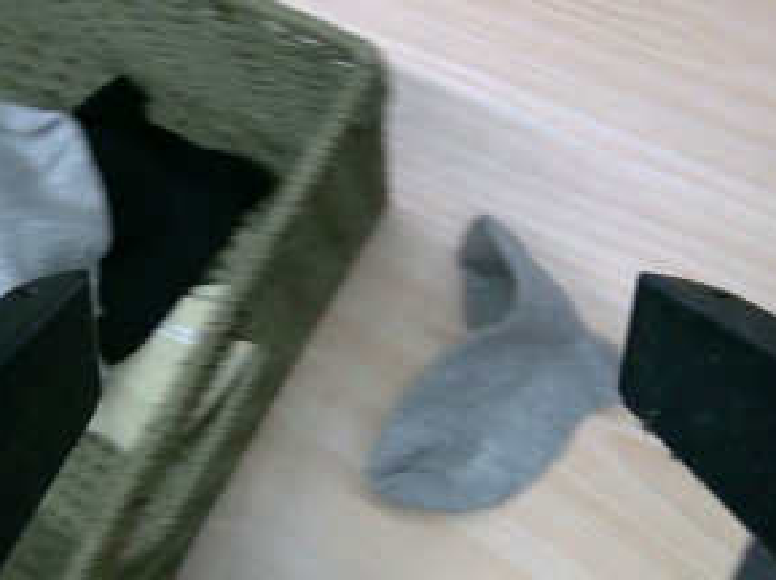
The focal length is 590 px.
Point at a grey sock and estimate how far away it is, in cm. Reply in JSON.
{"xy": [490, 412], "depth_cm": 23.8}
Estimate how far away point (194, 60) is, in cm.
23.9
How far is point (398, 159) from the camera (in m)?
0.28
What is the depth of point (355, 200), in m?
0.21
